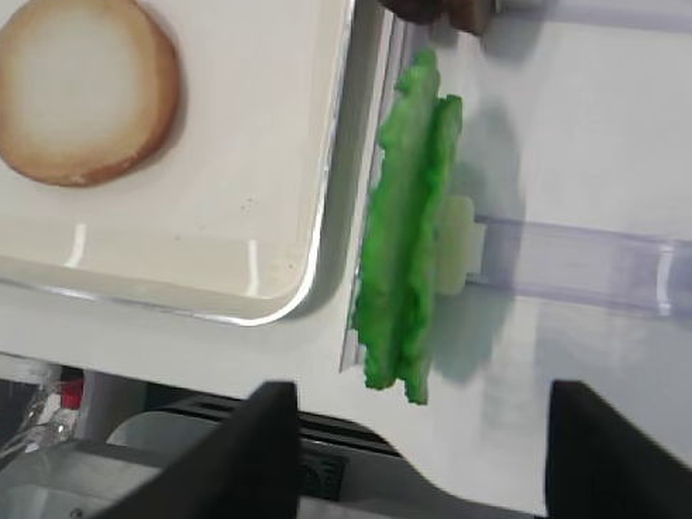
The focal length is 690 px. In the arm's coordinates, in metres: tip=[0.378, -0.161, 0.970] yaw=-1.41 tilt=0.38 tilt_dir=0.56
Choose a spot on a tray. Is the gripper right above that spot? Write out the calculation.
Tray: at (209, 234)
Where the gripper would land: (485, 328)
Error right in the picture ≈ -0.134 m
Error up in the picture ≈ 0.042 m
Picture right, in the arm's axes = (cos(yaw), sin(yaw)) = (cos(-1.41), sin(-1.41)) = (0.160, -0.987)
Picture up, in the arm's axes = (-sin(yaw), cos(yaw)) = (0.987, 0.160)
Move = error right × picture right + error up × picture up = -0.134 × (0.160, -0.987) + 0.042 × (0.987, 0.160) = (0.020, 0.139) m
New position = tip + move = (0.378, -0.161) + (0.020, 0.139) = (0.398, -0.022) m
Length of the move = √(0.020² + 0.139²) = 0.140 m
Lined up (within 0.02 m)? 0.140 ≥ 0.02, so no
